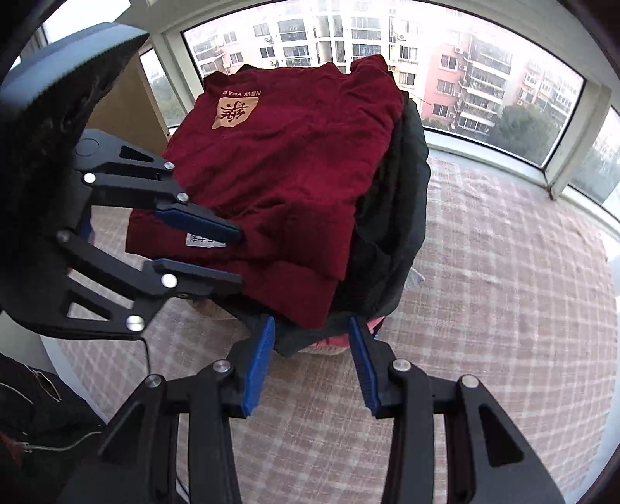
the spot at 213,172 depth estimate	173 millimetres
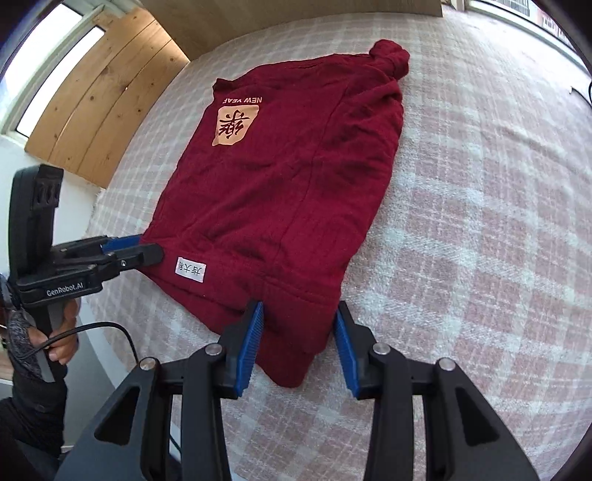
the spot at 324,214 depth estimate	131 millimetres
